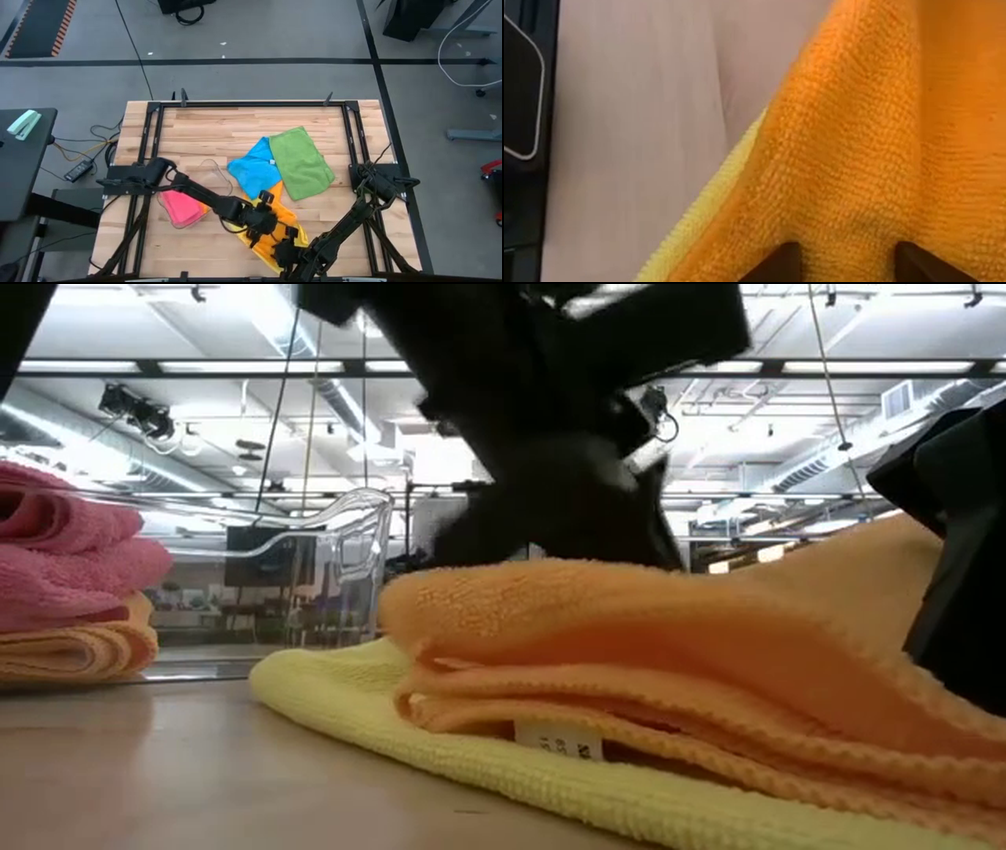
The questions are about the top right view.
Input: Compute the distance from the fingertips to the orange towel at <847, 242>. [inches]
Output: The gap is 0.3 inches.
